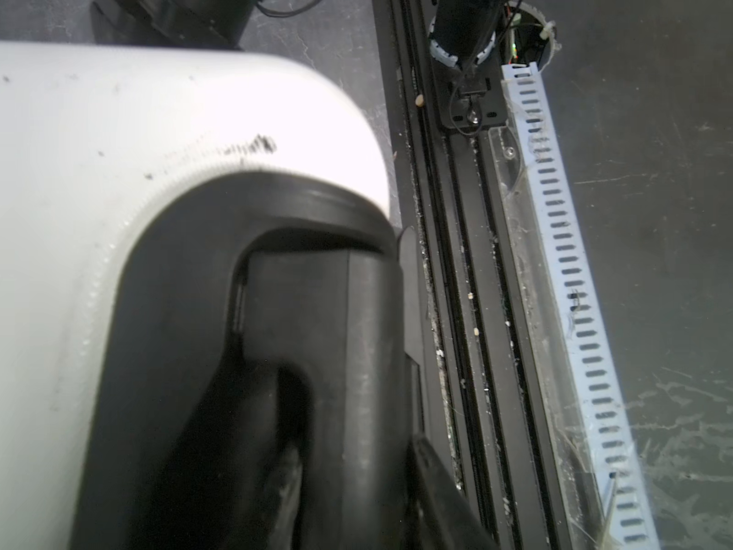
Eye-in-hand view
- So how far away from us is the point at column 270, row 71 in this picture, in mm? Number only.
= 90
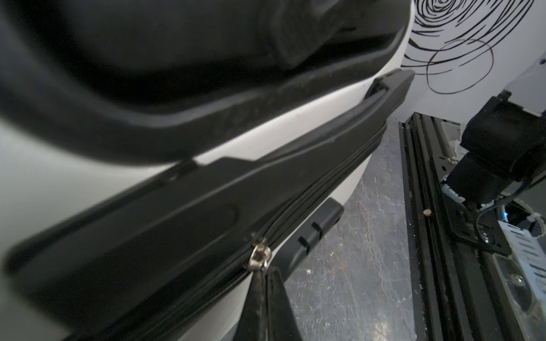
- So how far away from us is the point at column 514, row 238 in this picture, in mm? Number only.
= 332
